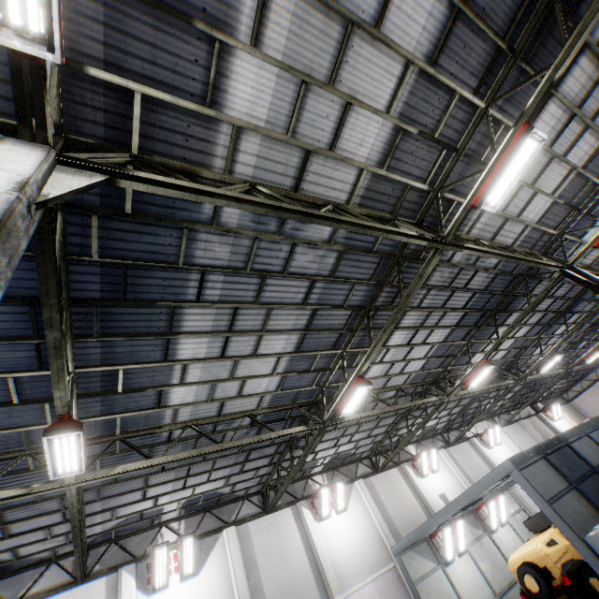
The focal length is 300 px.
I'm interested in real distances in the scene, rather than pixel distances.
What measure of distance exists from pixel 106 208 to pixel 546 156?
11.1 metres

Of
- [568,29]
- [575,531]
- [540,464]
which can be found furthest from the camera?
[540,464]

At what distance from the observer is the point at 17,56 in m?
2.85

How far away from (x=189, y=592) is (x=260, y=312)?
12386 millimetres

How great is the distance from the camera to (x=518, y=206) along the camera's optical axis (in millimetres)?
9453

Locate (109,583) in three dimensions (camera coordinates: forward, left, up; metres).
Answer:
(11.30, 7.15, -10.71)

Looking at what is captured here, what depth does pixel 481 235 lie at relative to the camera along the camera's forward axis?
961 centimetres

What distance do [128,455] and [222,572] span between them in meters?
7.68

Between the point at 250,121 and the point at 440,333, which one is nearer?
the point at 250,121

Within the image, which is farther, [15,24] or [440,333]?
[440,333]

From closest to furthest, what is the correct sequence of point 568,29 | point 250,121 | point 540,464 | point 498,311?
point 250,121 → point 568,29 → point 540,464 → point 498,311

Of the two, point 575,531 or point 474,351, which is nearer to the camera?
point 575,531

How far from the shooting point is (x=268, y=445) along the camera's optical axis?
504 inches

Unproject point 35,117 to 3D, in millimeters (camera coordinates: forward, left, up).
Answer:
(3146, 2778, 1912)

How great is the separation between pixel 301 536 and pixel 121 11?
18.9m

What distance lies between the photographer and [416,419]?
1883 cm

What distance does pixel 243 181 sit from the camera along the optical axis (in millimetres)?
5402

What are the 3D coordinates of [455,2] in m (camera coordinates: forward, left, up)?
(5.07, -2.64, 5.03)

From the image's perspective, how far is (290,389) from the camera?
35.0 feet

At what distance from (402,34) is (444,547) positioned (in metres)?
19.2

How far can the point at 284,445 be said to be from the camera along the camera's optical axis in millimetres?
13492

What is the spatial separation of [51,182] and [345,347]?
342 inches

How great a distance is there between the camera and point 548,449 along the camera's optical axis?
11086mm
